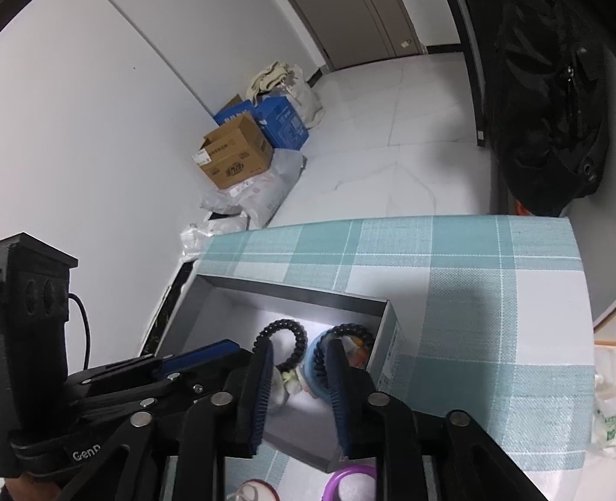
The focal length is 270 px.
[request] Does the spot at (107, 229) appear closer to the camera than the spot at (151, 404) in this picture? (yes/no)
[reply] no
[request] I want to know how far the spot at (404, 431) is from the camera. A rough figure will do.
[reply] Around 57 millimeters.
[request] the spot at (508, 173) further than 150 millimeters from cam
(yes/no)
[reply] yes
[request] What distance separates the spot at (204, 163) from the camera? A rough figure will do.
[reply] I'd say 1024 millimeters.
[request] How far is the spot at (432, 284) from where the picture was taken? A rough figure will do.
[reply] About 194 millimeters from the camera.
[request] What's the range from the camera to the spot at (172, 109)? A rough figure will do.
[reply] Roughly 967 millimeters.
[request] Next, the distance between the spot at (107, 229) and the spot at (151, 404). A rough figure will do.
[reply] ~980 millimeters
